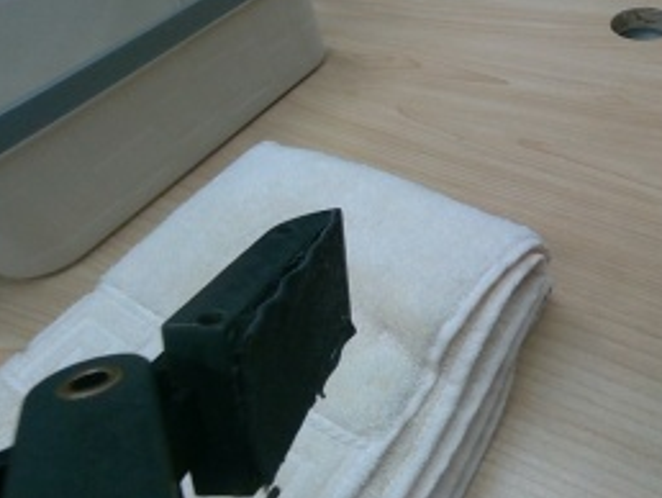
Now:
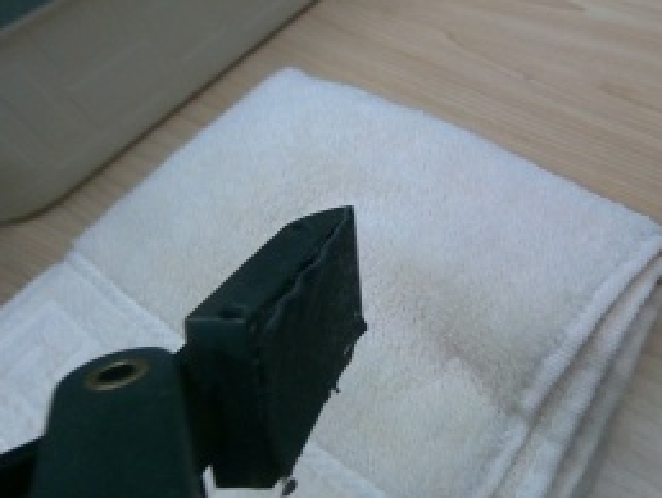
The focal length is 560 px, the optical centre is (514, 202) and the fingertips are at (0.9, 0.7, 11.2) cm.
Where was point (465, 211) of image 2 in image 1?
[393, 231]
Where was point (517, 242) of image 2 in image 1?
[429, 249]
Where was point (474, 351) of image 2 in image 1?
[396, 324]
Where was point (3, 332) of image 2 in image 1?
[52, 340]
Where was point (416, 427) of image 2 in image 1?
[355, 379]
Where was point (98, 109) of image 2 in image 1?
[115, 182]
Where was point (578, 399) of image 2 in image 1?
[469, 351]
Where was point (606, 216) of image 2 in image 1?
[495, 228]
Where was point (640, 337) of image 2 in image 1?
[521, 314]
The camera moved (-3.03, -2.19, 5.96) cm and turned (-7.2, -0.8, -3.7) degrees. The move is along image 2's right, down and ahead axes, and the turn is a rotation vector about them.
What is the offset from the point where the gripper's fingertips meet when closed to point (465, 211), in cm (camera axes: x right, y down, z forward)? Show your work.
Same point in image 1: (393, 231)
Lens distortion: small
Corrected for the turn = (393, 231) rotated by (7.2, 0.8, 3.7) degrees = (402, 153)
Disparity in x = 402 − 465 = -63 px
Pixels from centre = 402 − 514 = -112 px
Depth = (focal length × move right − pixels from centre × move ahead) ÷ disparity = (560 × (-3.03) − (-112) × 5.96) ÷ (-63) = (-1696.8 − (-667.52)) ÷ (-63) = -1029.28 ÷ (-63) = 16.3 cm
Right of the camera = (x − centre x) × depth ÷ focal length = (465 − 514) × 16.3 ÷ 560 = -1.4 cm
Down from the camera = (y − centre y) × depth ÷ focal length = (211 − 202) × 16.3 ÷ 560 = 0.3 cm
Offset = (right, down, depth) − fingertips = (-1.4, 0.3, 16.3) − (0.9, 0.7, 11.2) = (-2.3, -0.4, 5.1) cm
Between the fingers? no
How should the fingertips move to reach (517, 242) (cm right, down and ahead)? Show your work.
Same point in image 1: (429, 249)
Lens distortion: small
Corrected for the turn = (429, 249) rotated by (7.2, 0.8, 3.7) degrees = (437, 173)
Disparity in x = 437 − 517 = -80 px
Pixels from centre = 437 − 514 = -77 px
Depth = (focal length × move right − pixels from centre × move ahead) ÷ disparity = (560 × (-3.03) − (-77) × 5.96) ÷ (-80) = (-1696.8 − (-458.92)) ÷ (-80) = -1237.88 ÷ (-80) = 15.5 cm
Right of the camera = (x − centre x) × depth ÷ focal length = (517 − 514) × 15.5 ÷ 560 = 0.1 cm
Down from the camera = (y − centre y) × depth ÷ focal length = (242 − 202) × 15.5 ÷ 560 = 1.1 cm
Offset = (right, down, depth) − fingertips = (0.1, 1.1, 15.5) − (0.9, 0.7, 11.2) = (-0.8, 0.4, 4.3) cm
Between the fingers? no
